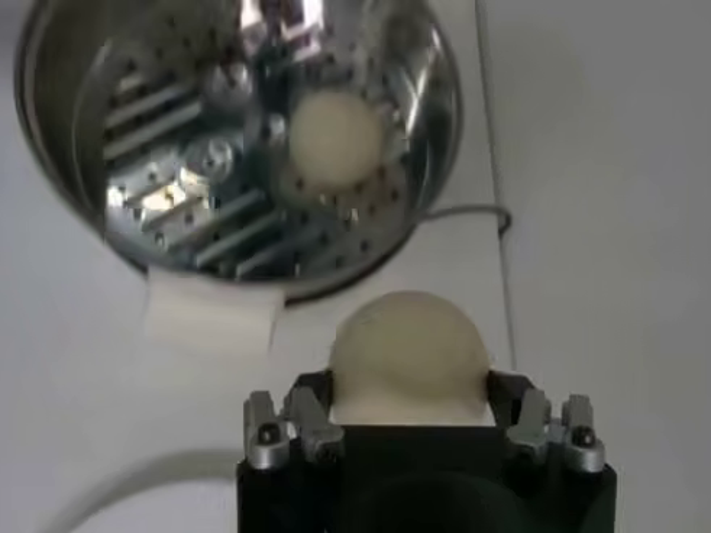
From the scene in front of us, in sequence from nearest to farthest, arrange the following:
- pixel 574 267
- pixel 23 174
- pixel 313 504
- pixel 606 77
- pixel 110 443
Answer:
pixel 313 504 < pixel 110 443 < pixel 23 174 < pixel 574 267 < pixel 606 77

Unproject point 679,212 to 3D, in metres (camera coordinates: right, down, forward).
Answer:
(0.465, -0.078, 0.645)

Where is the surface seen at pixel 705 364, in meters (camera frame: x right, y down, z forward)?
(0.461, 0.128, 0.588)

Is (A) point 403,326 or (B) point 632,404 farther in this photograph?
(B) point 632,404

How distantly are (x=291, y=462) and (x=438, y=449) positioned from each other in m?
0.05

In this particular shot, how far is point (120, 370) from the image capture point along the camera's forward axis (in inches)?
19.04

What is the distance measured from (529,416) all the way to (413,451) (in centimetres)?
4.7

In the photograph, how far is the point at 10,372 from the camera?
46.9 centimetres

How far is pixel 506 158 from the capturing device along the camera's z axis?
61.8cm

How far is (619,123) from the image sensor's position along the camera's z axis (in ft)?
2.20

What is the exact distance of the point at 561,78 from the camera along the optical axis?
675mm

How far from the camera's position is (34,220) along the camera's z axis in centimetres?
51.0

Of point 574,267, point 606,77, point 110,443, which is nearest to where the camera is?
point 110,443

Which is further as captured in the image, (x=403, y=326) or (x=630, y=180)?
(x=630, y=180)

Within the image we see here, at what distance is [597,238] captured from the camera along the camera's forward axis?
0.61 metres

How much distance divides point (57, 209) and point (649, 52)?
2.788 ft

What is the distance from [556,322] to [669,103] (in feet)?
1.37

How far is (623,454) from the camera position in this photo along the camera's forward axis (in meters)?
0.54

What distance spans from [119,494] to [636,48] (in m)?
0.90

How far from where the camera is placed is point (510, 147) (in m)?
0.62

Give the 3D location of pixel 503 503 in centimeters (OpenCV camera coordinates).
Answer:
(4.0, 6.4, 12.5)

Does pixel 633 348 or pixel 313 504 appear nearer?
pixel 313 504

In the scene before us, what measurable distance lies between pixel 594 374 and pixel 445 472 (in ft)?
1.66
